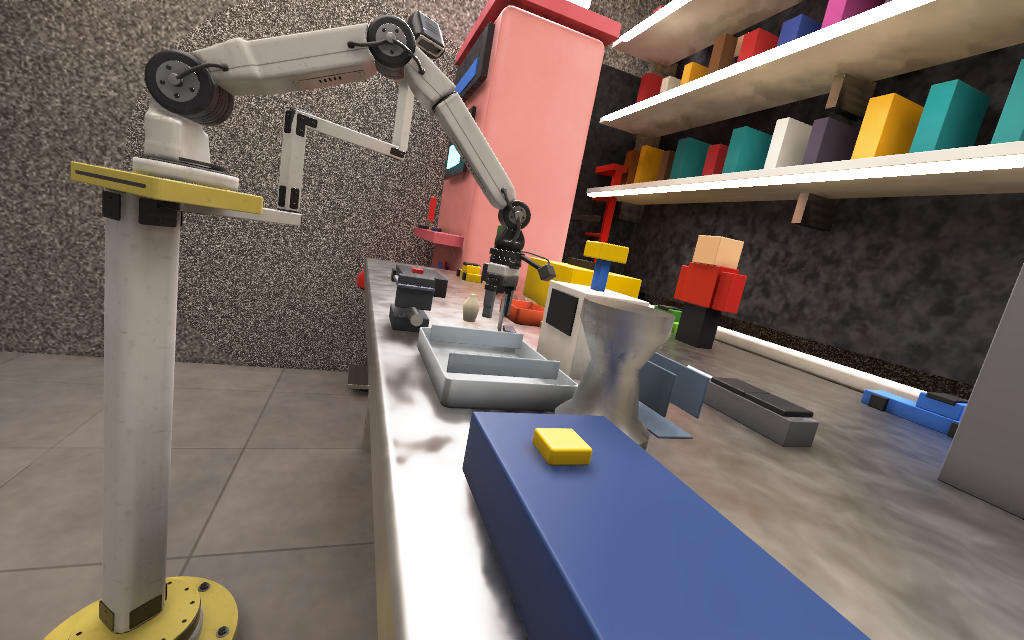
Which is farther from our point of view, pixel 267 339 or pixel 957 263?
pixel 267 339

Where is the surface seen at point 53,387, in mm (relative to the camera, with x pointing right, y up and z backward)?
(-2089, -307, -1930)

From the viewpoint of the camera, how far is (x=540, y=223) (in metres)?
2.008

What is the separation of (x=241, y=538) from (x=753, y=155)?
248.3 cm

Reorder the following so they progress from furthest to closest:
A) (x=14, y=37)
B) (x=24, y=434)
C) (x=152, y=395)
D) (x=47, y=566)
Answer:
(x=14, y=37)
(x=24, y=434)
(x=47, y=566)
(x=152, y=395)

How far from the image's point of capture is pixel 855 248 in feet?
5.430

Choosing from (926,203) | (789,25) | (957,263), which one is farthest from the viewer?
(789,25)

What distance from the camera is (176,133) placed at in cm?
63.0

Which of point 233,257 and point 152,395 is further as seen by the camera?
point 233,257

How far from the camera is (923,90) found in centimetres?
150.5

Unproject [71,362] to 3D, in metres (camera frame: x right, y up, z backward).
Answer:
(-2.286, -0.221, -2.199)

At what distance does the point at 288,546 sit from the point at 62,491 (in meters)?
0.756

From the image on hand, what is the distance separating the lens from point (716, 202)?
2.331 metres

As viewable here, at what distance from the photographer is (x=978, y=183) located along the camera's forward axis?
1.200 metres

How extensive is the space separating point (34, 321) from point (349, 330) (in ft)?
5.000

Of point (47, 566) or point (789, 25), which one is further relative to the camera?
point (789, 25)

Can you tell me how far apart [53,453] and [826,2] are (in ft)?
11.714

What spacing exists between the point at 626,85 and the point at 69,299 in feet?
11.378

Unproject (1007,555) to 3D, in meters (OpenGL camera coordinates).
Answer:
(0.421, -0.200, -0.360)

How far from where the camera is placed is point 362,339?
2.755 m

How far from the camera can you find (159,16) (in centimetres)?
207.9

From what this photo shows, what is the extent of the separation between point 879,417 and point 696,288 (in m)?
0.480

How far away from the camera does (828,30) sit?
1.312m
